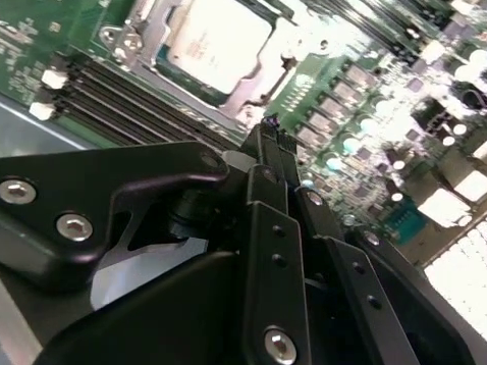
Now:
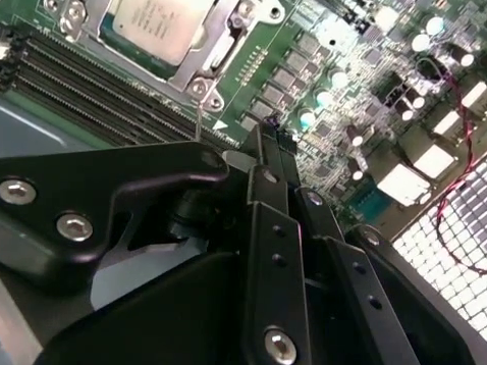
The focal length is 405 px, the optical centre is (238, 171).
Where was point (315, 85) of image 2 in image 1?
[358, 111]
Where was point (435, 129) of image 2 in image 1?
[474, 154]
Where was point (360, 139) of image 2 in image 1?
[401, 163]
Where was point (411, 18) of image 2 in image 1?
[454, 50]
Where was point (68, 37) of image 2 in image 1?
[122, 66]
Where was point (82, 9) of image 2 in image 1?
[137, 40]
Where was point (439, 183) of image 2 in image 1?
[479, 206]
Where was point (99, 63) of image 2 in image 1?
[150, 91]
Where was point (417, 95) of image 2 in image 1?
[458, 122]
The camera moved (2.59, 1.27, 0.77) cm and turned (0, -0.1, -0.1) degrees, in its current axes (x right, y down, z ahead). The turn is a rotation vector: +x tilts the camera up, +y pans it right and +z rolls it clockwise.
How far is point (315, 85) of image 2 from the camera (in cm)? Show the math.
In image 1: (358, 111)
Lens distortion: small
Without the rotation = (358, 111) rotated by (0, 0.1, 0.1) degrees = (359, 111)
Shift in x = 359 - 315 = 44 px
Pixels from centre = 359 - 238 = 121 px
Depth = (focal length * move right - pixels from centre * move ahead) / shift = (405 * 2.59 - 121 * 0.77) / 44 = (1048.95 - 93.17) / 44 = 955.78 / 44 = 21.7 cm
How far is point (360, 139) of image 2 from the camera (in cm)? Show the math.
In image 1: (401, 163)
Lens distortion: small
Without the rotation = (401, 163) rotated by (0, 0.1, 0.1) degrees = (402, 163)
Shift in x = 402 - 360 = 42 px
Pixels from centre = 402 - 238 = 164 px
Depth = (focal length * move right - pixels from centre * move ahead) / shift = (405 * 2.59 - 164 * 0.77) / 42 = (1048.95 - 126.28) / 42 = 922.67 / 42 = 22.0 cm
